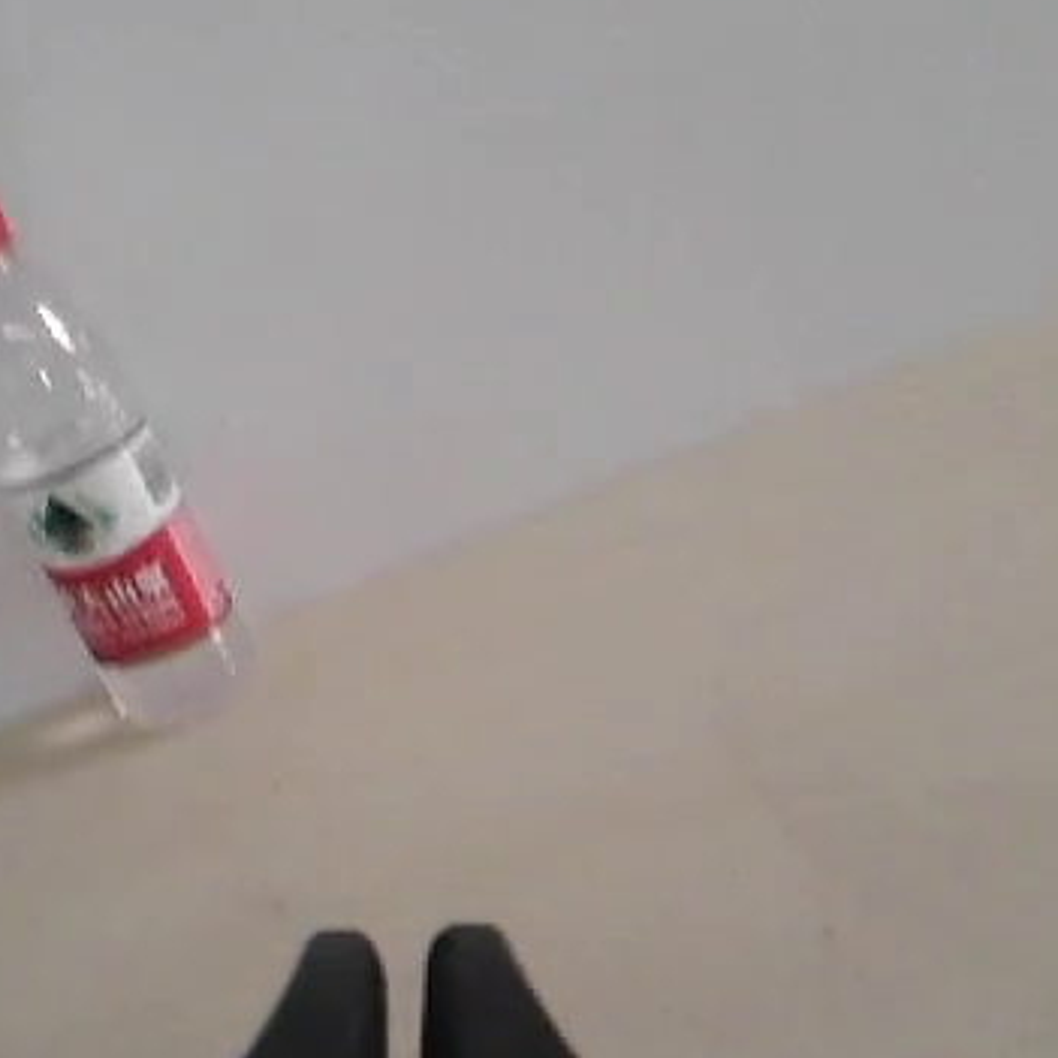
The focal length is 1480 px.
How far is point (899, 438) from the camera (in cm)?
62.4
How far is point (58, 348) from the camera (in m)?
0.579
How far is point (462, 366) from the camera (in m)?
0.641
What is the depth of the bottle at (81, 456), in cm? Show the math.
Actual size ≈ 6.1 cm
Opposite edges: (6, 498), (147, 421)
Size in the image = √((147 - 6)² + (498 - 421)²) = 161 px
Depth = focal length · actual size / size in the image = 1480 · 6.1 / 161 = 56.1 cm
